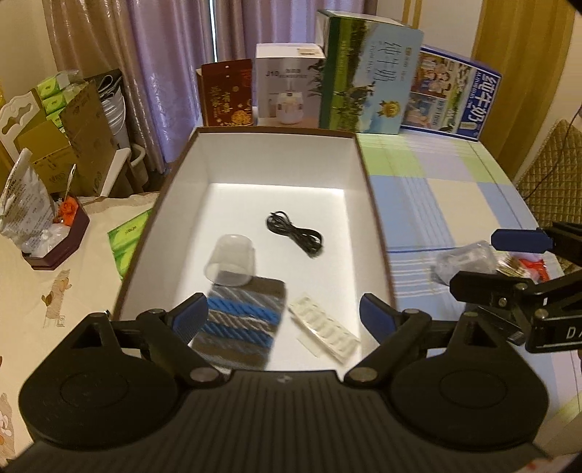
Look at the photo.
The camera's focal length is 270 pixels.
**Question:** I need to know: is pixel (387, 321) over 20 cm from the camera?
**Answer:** no

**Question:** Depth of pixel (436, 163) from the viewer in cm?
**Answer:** approx. 52.7 cm

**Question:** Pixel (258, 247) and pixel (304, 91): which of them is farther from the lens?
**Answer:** pixel (304, 91)

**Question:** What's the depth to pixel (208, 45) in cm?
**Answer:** approx. 109.6 cm

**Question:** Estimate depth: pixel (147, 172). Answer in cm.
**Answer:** approx. 154.5 cm

